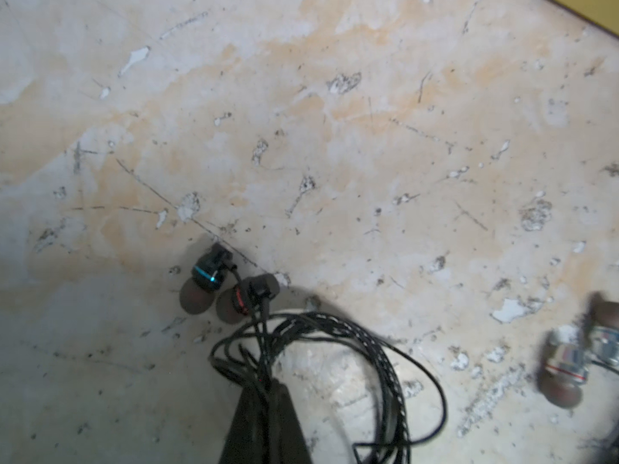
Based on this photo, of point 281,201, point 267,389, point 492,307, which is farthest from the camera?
point 492,307

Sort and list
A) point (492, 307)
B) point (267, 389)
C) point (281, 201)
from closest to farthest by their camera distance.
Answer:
point (267, 389)
point (281, 201)
point (492, 307)

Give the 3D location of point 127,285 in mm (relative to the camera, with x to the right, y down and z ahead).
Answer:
(-65, 18, 95)

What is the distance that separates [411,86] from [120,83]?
115mm

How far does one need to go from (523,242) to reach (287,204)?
10.4 centimetres

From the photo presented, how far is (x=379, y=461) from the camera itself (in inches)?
4.44

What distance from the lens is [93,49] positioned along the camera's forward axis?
9.6cm

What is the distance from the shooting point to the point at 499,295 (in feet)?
0.435

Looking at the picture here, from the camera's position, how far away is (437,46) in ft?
0.433

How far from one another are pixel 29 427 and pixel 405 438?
13.6cm

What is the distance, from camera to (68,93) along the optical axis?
9.3 centimetres

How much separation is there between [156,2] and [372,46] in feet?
0.284

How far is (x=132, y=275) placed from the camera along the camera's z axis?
0.095 meters

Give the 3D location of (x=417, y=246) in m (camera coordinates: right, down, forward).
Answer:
(0.043, 0.006, 0.124)

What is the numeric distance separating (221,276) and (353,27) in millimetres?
108

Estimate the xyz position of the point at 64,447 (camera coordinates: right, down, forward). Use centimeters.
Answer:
(-8.4, 7.0, 8.7)

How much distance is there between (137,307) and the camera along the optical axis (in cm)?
9.5

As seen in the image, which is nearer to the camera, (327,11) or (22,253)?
(22,253)

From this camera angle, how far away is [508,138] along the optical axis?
13.8cm

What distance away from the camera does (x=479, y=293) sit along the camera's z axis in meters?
0.130

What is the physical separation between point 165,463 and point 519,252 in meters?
0.161

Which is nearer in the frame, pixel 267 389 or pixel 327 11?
pixel 267 389

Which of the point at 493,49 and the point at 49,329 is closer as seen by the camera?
the point at 49,329
